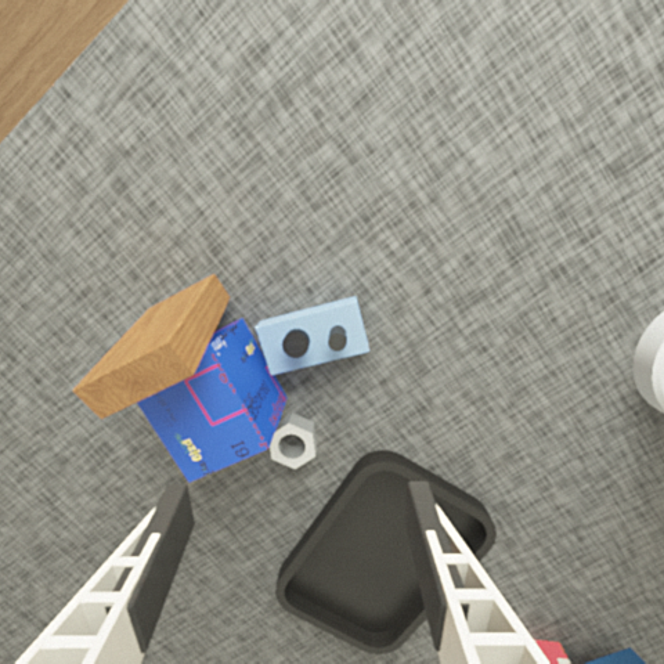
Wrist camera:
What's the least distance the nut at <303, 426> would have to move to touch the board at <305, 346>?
3.9 cm
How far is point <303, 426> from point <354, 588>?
16.2 cm
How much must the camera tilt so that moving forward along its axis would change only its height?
15°
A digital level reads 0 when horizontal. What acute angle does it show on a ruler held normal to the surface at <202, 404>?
90°
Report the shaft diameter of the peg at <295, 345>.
1.8 cm
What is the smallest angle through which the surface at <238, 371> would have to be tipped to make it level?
90°
